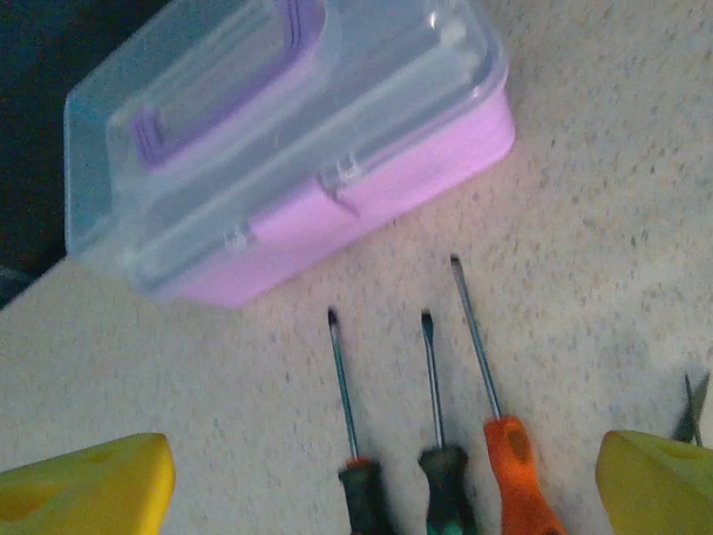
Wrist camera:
Scanning upward from the bottom edge of the image, which of the green-and-black-handled screwdriver seen at [452, 527] or the lid seen at [232, 102] do you hit first?
The green-and-black-handled screwdriver.
From the camera's view, is it untrue that the green-and-black-handled screwdriver seen at [452, 527] is not to the right of the lid seen at [232, 102]?
Yes.
If a person has spotted the lid seen at [232, 102], is looking rightward in the picture the right advice for finding the green-and-black-handled screwdriver seen at [452, 527]?
Yes.
